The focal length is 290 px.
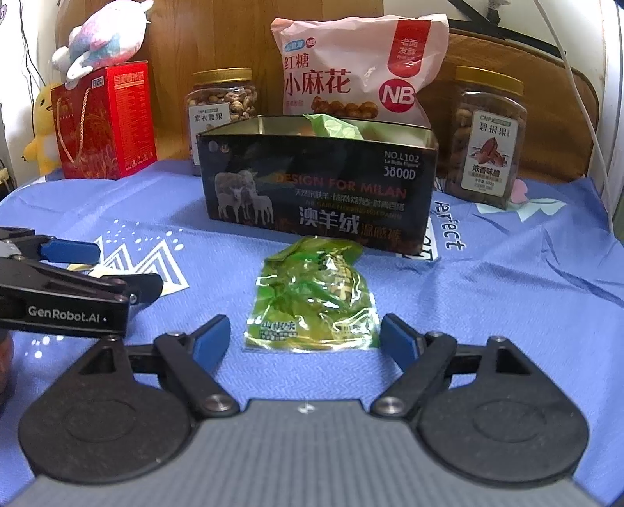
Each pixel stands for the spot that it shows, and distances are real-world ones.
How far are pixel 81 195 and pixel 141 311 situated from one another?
30.4 cm

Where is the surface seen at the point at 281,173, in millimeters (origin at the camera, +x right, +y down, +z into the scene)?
(-19, -61, 221)

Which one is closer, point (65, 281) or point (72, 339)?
point (65, 281)

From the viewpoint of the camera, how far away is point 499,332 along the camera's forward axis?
144 mm

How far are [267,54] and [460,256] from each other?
1.276 feet

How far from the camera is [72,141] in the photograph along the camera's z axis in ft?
1.237

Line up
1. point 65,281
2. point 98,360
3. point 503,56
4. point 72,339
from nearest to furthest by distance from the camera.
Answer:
point 98,360, point 65,281, point 72,339, point 503,56

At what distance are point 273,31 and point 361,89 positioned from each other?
0.173m

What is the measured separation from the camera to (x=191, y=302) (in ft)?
0.573

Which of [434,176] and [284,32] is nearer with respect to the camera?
[434,176]

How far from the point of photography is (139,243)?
23.2cm

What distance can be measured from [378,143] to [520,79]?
0.324m

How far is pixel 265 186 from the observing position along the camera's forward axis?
0.233 m

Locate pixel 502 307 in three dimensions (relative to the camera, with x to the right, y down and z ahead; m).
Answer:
(0.131, 0.038, 0.159)

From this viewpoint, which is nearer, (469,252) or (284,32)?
(469,252)

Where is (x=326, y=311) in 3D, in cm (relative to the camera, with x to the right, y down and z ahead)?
(1.2, 3.4, 16.2)

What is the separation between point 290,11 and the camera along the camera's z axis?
321 millimetres

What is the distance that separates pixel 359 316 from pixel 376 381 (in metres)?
0.041

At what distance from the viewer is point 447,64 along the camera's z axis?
298 millimetres

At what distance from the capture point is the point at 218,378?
0.430 ft

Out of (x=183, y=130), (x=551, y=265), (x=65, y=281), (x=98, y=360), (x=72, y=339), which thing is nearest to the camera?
(x=98, y=360)

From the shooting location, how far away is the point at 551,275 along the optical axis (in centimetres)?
18.0

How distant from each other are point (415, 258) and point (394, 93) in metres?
0.204
